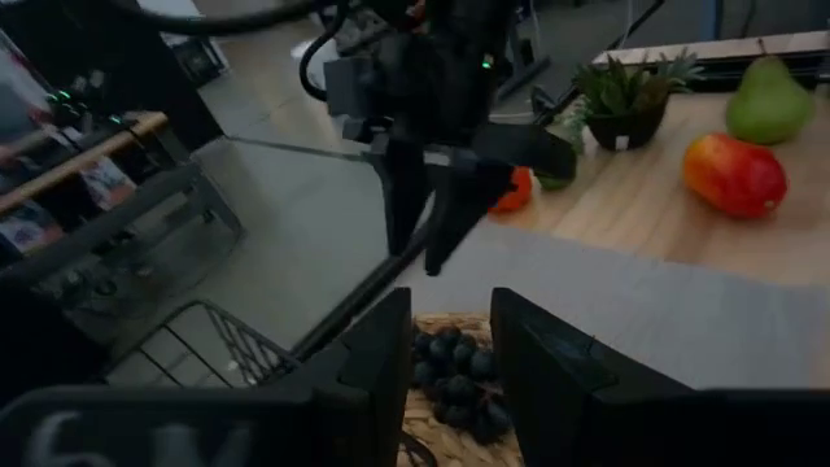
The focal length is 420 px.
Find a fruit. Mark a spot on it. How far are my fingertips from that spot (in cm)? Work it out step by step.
Where the fingertips would meet: at (456, 310), depth ≈ 11.0 cm
Fruit: at (733, 170), depth ≈ 38.5 cm
Forward = object depth − fingertip depth = 38.5 − 11.0 = 27.5 cm
Right of the fingertips ≈ 28.3 cm
Down from the fingertips ≈ -8.1 cm
Total distance = √(forward² + right² + down²) = √(27.5² + 28.3² + (-8.1)²) = 40.3 cm
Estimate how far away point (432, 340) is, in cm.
34.8
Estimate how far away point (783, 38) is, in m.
0.621
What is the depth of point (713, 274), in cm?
36.2
